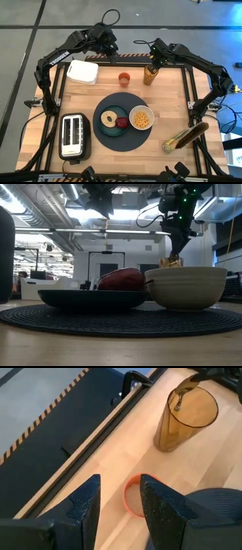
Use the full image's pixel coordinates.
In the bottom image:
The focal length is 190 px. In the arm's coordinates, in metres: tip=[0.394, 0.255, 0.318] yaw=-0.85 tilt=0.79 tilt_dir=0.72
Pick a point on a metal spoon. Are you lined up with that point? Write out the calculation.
Metal spoon: at (182, 394)
Going straight down, the gripper lands at: (108, 520)
Error right in the image ≈ 0.143 m
Error up in the image ≈ 0.214 m
Image right, in the arm's axes = (cos(yaw), sin(yaw)) = (cos(-0.85), sin(-0.85)) = (0.660, -0.751)
Image up, in the arm's axes = (-sin(yaw), cos(yaw)) = (0.751, 0.660)
Move = error right × image right + error up × image up = 0.143 × (0.660, -0.751) + 0.214 × (0.751, 0.660) = (0.255, 0.034) m
Goal = tip + move = (0.394, 0.255) + (0.255, 0.034) = (0.649, 0.289) m
Length of the move = √(0.255² + 0.034²) = 0.257 m
Lined up (within 0.02 m)? 0.257 ≥ 0.02, so no
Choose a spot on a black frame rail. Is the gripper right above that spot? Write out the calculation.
Black frame rail: at (97, 438)
Going straight down, the gripper lands at: (108, 520)
Error right in the image ≈ -0.024 m
Error up in the image ≈ 0.190 m
Image right, in the arm's axes = (cos(yaw), sin(yaw)) = (cos(-0.85), sin(-0.85)) = (0.660, -0.751)
Image up, in the arm's axes = (-sin(yaw), cos(yaw)) = (0.751, 0.660)
Move = error right × image right + error up × image up = -0.024 × (0.660, -0.751) + 0.190 × (0.751, 0.660) = (0.127, 0.143) m
Goal = tip + move = (0.394, 0.255) + (0.127, 0.143) = (0.521, 0.398) m
Length of the move = √(0.127² + 0.143²) = 0.191 m
Lined up (within 0.02 m)? 0.191 ≥ 0.02, so no
